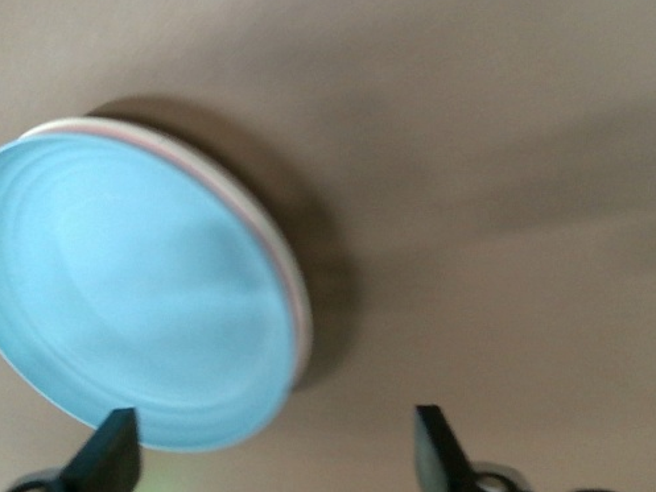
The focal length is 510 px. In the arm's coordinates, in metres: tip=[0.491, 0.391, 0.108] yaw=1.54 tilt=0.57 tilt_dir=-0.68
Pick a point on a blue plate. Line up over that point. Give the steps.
Blue plate: pixel (126, 294)
Going straight down, the gripper lands at: (363, 248)
Offset right in the image ≈ -0.132 m
Offset up in the image ≈ -0.046 m
Image right, in the arm's axes = (cos(yaw), sin(yaw)) = (cos(1.54), sin(1.54)) = (0.031, 1.000)
Image up, in the arm's axes = (-sin(yaw), cos(yaw)) = (-1.000, 0.031)
Move = offset right · image right + offset up · image up = -0.132 · (0.031, 1.000) + (-0.046) · (-1.000, 0.031) = (0.042, -0.133) m
Goal = tip + move = (0.491, 0.391) + (0.042, -0.133) = (0.533, 0.258) m
Length of the move = √(0.042² + (-0.133)²) = 0.139 m
Lined up already (within 0.02 m)? 0.139 ≥ 0.02, so no
